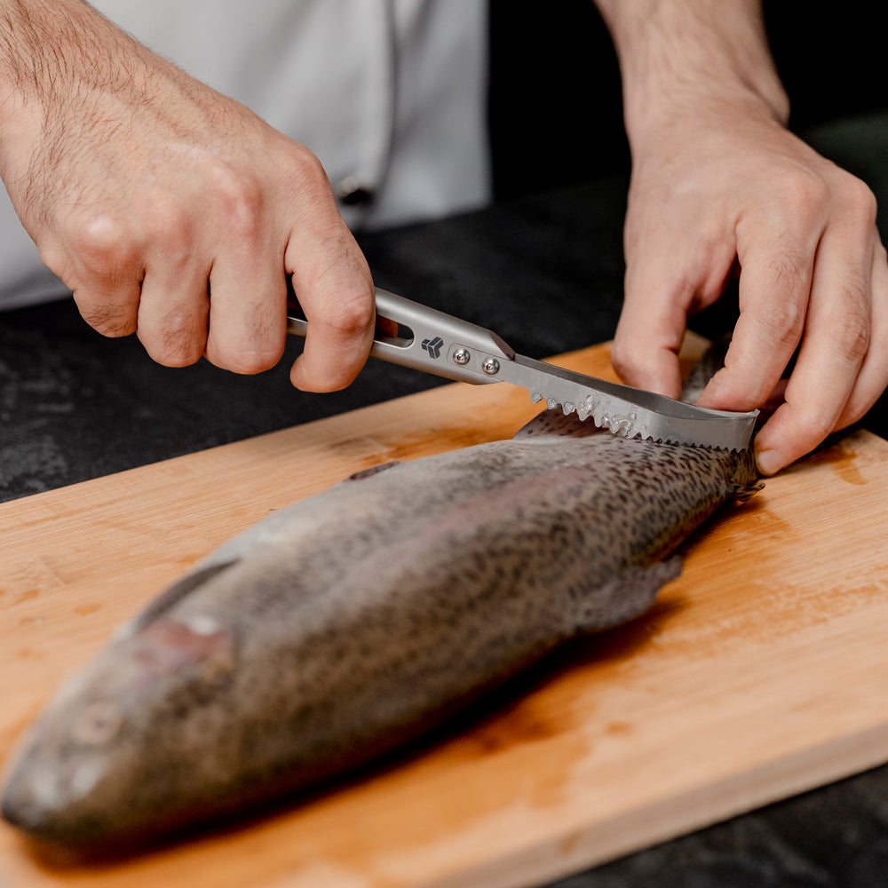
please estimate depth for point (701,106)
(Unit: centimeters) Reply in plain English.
47.9cm, roughly.
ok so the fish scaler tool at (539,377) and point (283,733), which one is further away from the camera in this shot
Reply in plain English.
The fish scaler tool at (539,377) is the farther one.
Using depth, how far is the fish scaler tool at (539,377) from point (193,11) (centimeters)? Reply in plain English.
Close to 22.9cm.
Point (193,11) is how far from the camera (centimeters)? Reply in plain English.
I'd say 52.9cm.
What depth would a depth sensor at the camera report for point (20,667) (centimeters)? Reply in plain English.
34.5cm from the camera.
